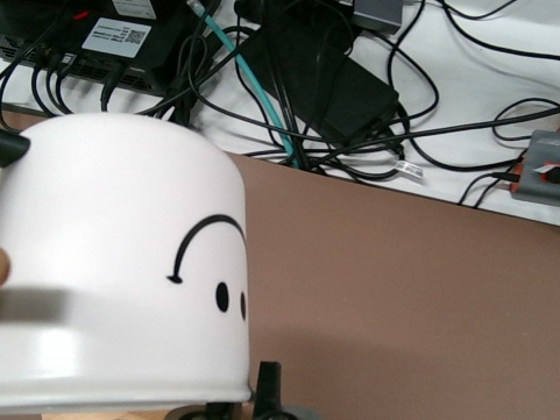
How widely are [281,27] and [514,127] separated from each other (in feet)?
0.947

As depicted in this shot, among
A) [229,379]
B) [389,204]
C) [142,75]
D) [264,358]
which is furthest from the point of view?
[142,75]

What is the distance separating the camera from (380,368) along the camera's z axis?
0.388 metres

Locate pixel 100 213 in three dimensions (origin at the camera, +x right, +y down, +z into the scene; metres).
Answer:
(-0.050, 0.001, 0.126)

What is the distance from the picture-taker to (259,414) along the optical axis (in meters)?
0.125

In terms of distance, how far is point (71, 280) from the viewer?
0.118m

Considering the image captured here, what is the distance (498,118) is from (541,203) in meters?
0.109

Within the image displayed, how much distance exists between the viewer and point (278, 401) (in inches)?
5.18

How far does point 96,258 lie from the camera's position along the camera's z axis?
0.121 metres

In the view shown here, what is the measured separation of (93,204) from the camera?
12.6cm

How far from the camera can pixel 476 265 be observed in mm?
424

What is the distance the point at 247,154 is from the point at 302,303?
18.4 centimetres

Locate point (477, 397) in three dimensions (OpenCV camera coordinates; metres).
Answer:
(0.167, 0.158, 0.372)

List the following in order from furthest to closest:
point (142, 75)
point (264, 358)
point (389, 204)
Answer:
point (142, 75) > point (389, 204) > point (264, 358)

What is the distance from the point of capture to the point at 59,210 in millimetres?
124

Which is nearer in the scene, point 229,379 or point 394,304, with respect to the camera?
point 229,379

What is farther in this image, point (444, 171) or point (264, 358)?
point (444, 171)

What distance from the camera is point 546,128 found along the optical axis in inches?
19.32

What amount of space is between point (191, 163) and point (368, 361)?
30.7 cm

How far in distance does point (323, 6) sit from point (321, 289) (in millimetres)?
343

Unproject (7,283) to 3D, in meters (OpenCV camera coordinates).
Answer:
(-0.072, 0.019, 0.117)

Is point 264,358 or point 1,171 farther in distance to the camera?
point 264,358
